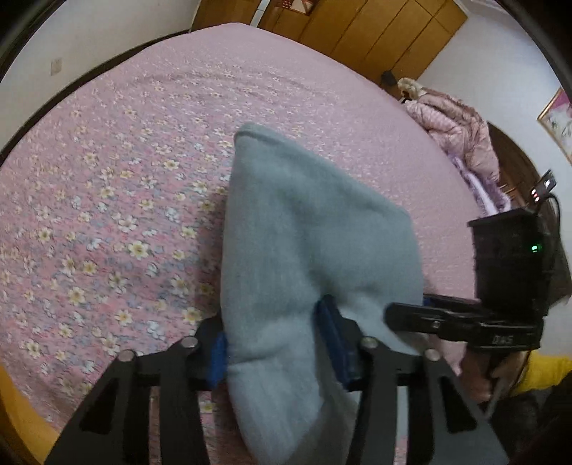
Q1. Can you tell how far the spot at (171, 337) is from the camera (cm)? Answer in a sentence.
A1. The distance between the lens and the spot at (171, 337) is 9.5 centimetres.

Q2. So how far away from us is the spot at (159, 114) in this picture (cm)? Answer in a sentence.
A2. In this image, the depth of the spot at (159, 114) is roughly 15.8 centimetres.

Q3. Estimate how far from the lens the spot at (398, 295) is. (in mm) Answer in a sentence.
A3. The estimated depth of the spot at (398, 295) from the camera is 152 millimetres.

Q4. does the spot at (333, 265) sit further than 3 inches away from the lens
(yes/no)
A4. Yes.

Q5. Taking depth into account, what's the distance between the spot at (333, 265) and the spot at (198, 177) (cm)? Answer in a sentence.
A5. The estimated distance from the spot at (198, 177) to the spot at (333, 265) is 10.9 centimetres.

